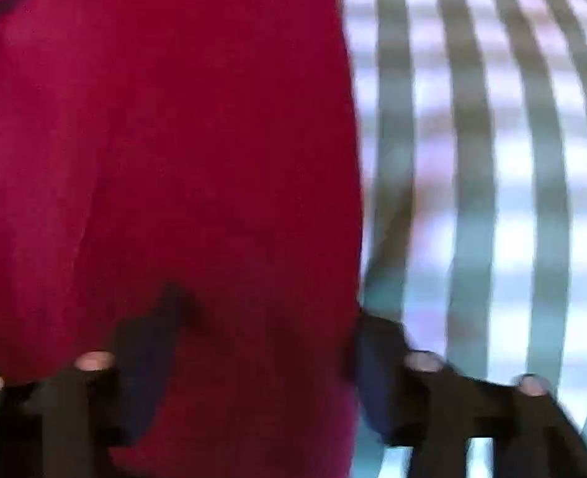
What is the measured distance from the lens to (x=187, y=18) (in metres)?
0.17

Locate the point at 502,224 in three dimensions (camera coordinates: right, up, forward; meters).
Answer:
(0.076, 0.003, 0.125)

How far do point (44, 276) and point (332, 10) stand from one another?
7.26 inches

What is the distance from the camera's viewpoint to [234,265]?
0.432 feet

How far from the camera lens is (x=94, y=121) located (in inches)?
6.23

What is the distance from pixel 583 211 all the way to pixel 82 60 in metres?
0.25

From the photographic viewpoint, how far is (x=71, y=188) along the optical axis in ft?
0.50

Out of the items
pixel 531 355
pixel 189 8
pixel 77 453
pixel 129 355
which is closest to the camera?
pixel 77 453

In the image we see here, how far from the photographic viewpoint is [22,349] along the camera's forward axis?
0.440 ft

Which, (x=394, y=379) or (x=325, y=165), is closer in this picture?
(x=394, y=379)

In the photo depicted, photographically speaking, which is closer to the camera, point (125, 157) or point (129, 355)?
point (129, 355)

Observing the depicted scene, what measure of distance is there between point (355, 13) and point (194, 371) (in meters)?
0.17

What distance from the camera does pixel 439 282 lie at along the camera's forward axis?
0.13 m

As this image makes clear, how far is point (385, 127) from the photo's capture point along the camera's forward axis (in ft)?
0.47

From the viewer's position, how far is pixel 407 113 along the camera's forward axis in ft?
0.47

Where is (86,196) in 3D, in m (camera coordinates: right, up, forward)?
(-0.090, 0.017, 0.148)

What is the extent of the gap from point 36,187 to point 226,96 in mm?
106

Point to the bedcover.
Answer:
[533, 104]
